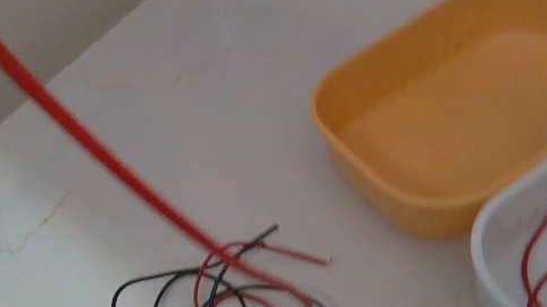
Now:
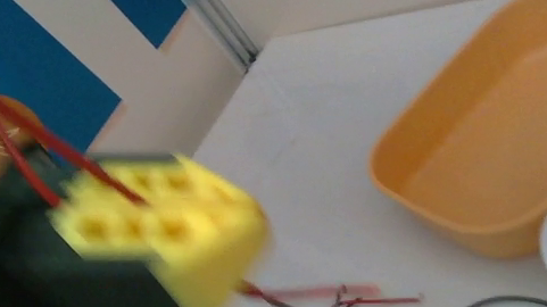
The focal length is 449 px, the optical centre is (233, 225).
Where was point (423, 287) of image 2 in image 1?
[331, 246]
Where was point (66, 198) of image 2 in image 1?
out of view
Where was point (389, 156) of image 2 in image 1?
[337, 93]
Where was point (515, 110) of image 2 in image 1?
[474, 87]
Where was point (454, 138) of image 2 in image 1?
[405, 96]
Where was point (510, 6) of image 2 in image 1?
out of view
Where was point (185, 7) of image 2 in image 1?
out of view
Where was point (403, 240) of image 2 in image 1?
[322, 191]
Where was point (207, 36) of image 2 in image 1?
out of view
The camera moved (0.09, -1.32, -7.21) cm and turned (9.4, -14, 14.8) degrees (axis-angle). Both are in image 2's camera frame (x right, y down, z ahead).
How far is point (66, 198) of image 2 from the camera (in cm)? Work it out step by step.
In image 1: out of view, so can't triangulate
Depth by eye ~ 14.5 cm
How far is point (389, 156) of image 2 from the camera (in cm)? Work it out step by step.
In image 1: (337, 93)
Lens distortion: small
Without the rotation = (337, 93) rotated by (-9.4, 14, -14.8) degrees = (423, 125)
Shift in x = 423 - 389 = 34 px
Pixels from centre = 423 - 233 = 190 px
Depth = (focal length * move right - pixels from centre * move ahead) / shift = (449 * 0.09 - 190 * (-7.21)) / 34 = (40.41 - (-1369.9)) / 34 = 1410.31 / 34 = 41.5 cm
